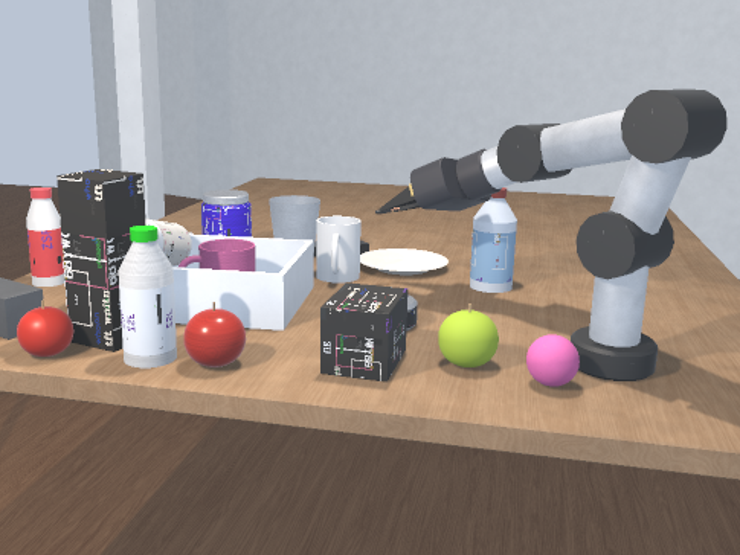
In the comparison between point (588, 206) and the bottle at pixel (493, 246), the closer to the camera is the bottle at pixel (493, 246).
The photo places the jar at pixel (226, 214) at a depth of 1301 mm.
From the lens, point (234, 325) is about 859 mm away.
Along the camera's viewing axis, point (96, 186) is 861 mm out.
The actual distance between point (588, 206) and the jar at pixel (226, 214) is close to 1011 mm.
